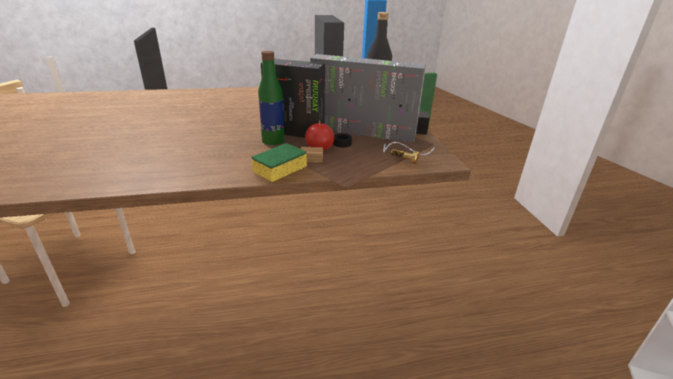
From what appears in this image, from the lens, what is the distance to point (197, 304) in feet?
5.619

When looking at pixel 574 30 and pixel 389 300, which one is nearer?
pixel 389 300

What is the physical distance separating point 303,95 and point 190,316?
3.843 feet

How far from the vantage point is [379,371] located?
145.8cm

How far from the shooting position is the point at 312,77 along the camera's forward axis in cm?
96.8

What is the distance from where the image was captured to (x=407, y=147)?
3.339 feet

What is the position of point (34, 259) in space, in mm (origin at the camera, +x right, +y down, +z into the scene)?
(-1535, 353, 1938)

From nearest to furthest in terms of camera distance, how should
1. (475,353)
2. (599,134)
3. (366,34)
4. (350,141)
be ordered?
(350,141), (475,353), (599,134), (366,34)

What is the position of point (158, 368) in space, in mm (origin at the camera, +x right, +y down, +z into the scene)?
(-671, 677, 1442)

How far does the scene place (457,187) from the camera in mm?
2686

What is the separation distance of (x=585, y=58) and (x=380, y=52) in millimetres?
1429

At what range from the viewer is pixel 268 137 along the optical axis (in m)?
1.000

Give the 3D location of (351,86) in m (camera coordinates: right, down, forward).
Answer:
(0.041, -0.276, 1.021)

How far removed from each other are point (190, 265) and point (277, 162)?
1.323m

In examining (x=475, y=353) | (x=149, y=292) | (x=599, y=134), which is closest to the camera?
(x=475, y=353)

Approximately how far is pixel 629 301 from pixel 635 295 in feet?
0.196

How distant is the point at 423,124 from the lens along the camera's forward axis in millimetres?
1091

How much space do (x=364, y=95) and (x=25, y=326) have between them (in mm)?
1692

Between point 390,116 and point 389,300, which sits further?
point 389,300

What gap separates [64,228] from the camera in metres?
2.162

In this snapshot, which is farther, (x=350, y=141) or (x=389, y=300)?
(x=389, y=300)

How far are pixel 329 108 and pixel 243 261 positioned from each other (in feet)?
3.843

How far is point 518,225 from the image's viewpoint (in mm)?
2308
